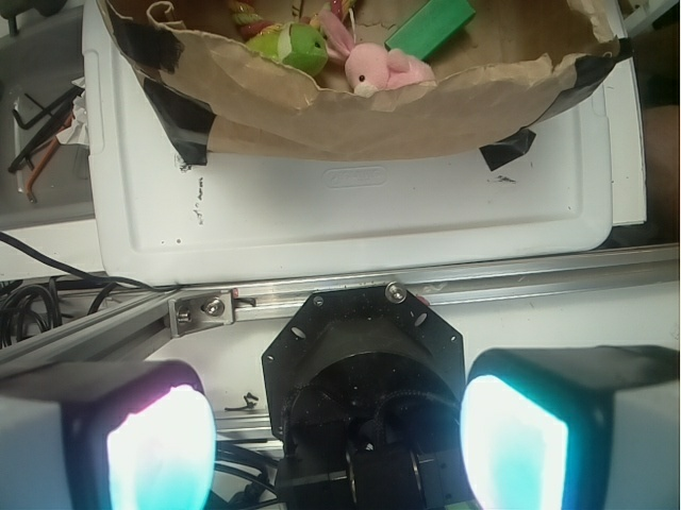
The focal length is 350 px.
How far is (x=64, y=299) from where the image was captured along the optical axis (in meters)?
0.296

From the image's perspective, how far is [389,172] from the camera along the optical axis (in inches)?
10.72

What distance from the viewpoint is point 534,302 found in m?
0.283

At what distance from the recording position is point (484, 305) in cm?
28.3

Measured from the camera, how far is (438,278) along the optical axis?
27.6 centimetres

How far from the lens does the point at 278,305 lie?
11.02 inches

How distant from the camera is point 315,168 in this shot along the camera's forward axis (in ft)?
0.896
